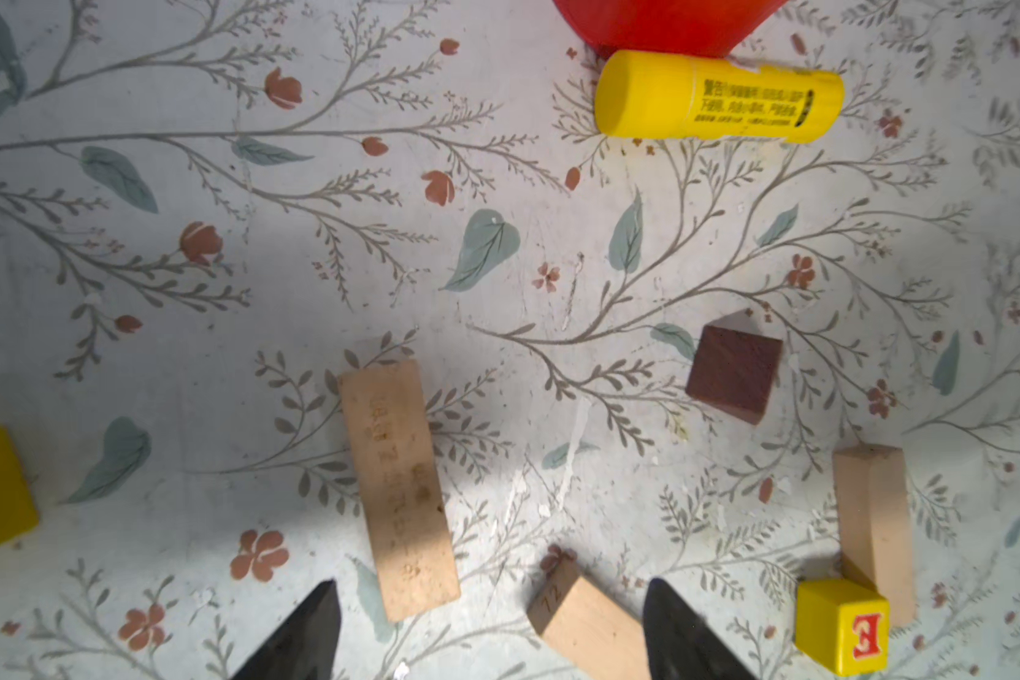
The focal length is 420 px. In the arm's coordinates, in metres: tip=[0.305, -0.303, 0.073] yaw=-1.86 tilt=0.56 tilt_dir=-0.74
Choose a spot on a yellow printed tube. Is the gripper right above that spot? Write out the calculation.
Yellow printed tube: pixel (663, 95)
Spot straight below the gripper: (452, 539)
Offset right in the picture ≈ 0.070 m
Offset up in the picture ≈ 0.140 m
Picture right, in the arm's axes = (cos(yaw), sin(yaw)) = (cos(-1.86), sin(-1.86)) = (-0.285, -0.958)
Picture up, in the arm's axes = (-sin(yaw), cos(yaw)) = (0.958, -0.285)
Move = offset right × picture right + offset up × picture up = 0.070 × (-0.285, -0.958) + 0.140 × (0.958, -0.285) = (0.114, -0.107) m
Goal = tip + move = (0.305, -0.303) + (0.114, -0.107) = (0.419, -0.410) m
Length of the move = √(0.114² + (-0.107)²) = 0.156 m
Lined up (within 0.02 m)? 0.156 ≥ 0.02, so no
